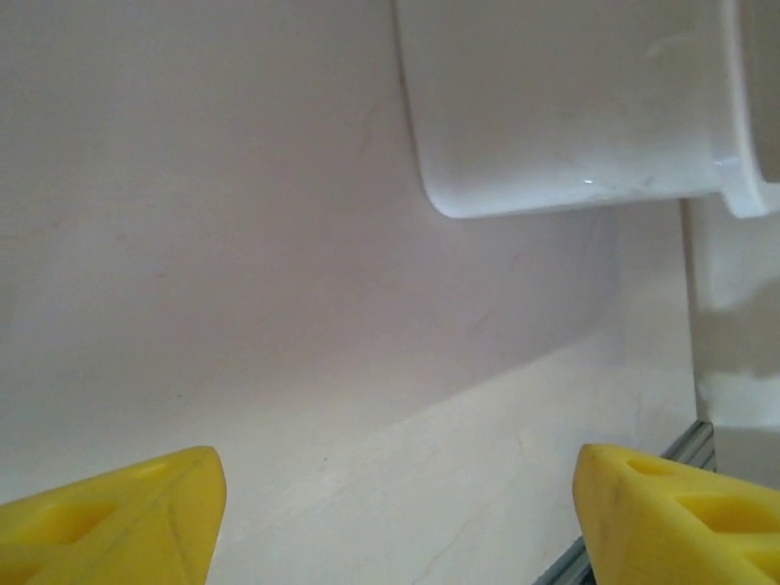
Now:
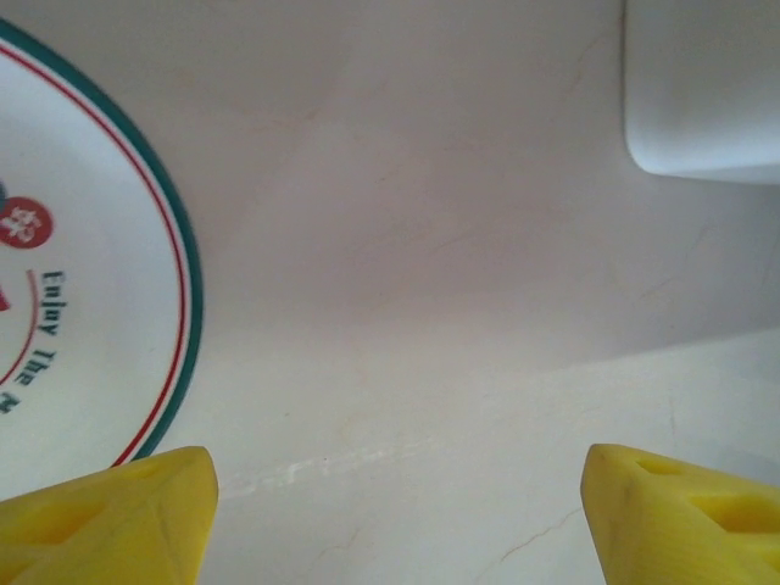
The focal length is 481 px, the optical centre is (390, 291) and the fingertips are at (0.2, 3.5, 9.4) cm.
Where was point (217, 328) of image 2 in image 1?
out of view
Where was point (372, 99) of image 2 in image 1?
[136, 194]
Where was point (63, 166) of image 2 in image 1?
out of view
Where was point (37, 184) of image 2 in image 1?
out of view
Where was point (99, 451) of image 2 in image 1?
out of view
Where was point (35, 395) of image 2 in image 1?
out of view
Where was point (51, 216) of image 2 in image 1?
out of view
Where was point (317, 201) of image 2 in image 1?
[80, 314]
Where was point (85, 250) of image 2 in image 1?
out of view
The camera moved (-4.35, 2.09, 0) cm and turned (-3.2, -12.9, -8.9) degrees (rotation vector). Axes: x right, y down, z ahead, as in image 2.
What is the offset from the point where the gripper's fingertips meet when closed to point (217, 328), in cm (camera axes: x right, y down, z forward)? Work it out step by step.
In image 1: out of view, so can't triangulate
Estimated depth: about 19.0 cm
Right of the camera = (x - centre x) * depth / focal length = (217 - 390) * 19.0 / 481 = -6.8 cm
Down from the camera = (y - centre y) * depth / focal length = (328 - 291) * 19.0 / 481 = 1.5 cm
Offset = (right, down, depth) - fingertips = (-6.8, 1.5, 19.0) - (0.2, 3.5, 9.4) = (-7.0, -2.0, 9.6) cm
Is that point where the fingertips would close? no
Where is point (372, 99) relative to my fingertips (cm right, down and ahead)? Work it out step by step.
In image 1: (136, 194)
Lens distortion: small
Without the rotation = (136, 194) rotated by (3.2, 12.9, 8.9) degrees = (277, 147)
Parallax in x = 277 - 372 = -95 px
Pixels from centre = 277 - 390 = -113 px
Depth = (focal length * move right - pixels from centre * move ahead) / parallax = (481 * (-4.35) - (-113) * 0) / (-95) = (-2092.35 - 0) / (-95) = -2092.35 / (-95) = 22.0 cm
Right of the camera = (x - centre x) * depth / focal length = (372 - 390) * 22.0 / 481 = -0.8 cm
Down from the camera = (y - centre y) * depth / focal length = (99 - 291) * 22.0 / 481 = -8.8 cm
Offset = (right, down, depth) - fingertips = (-0.8, -8.8, 22.0) - (0.2, 3.5, 9.4) = (-1.0, -12.3, 12.6) cm
Is that point where the fingertips would close? no
